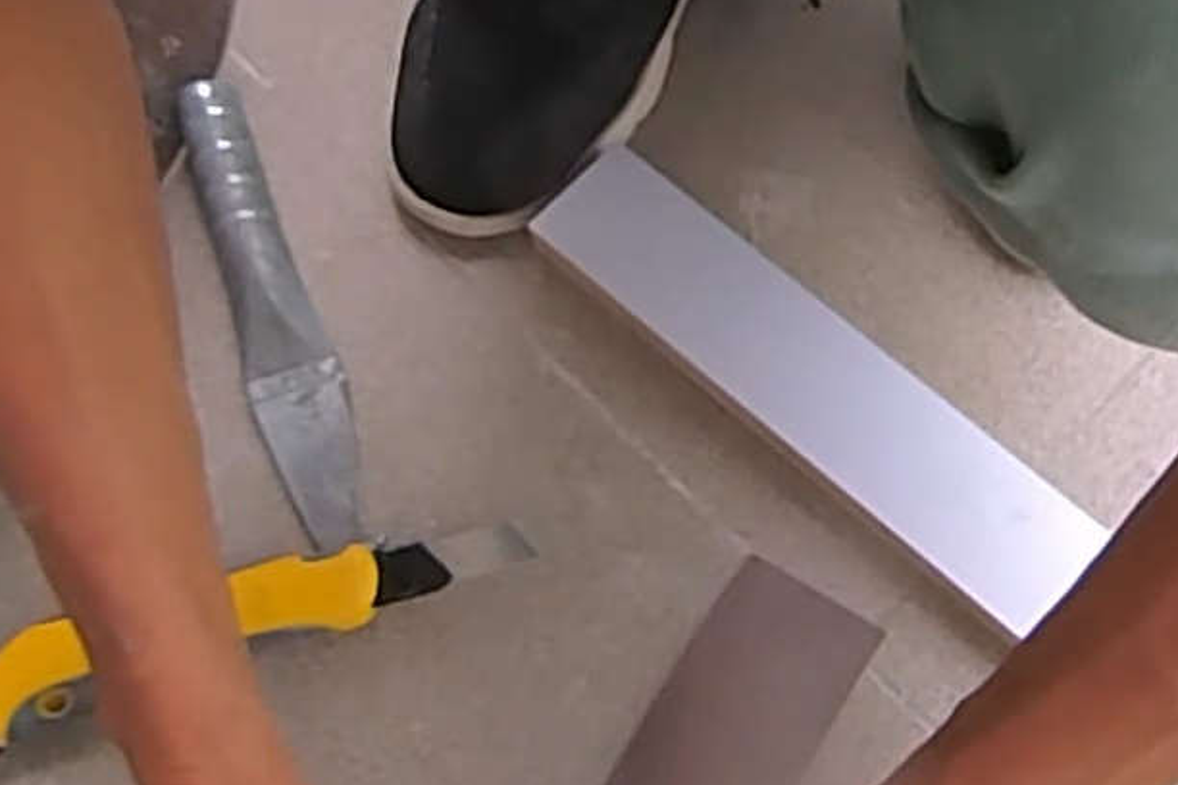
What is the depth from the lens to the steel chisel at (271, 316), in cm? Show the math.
Edge pixels: (192, 82), (348, 547)
True size across the line of sight ≈ 18.9 cm
Size in pixels = √((348 - 192)² + (547 - 82)²) = 490 px
Focal length ≈ 1270 px
Distance = focal length · true size / size in pixels = 1270 · 18.9 / 490 = 49.0 cm
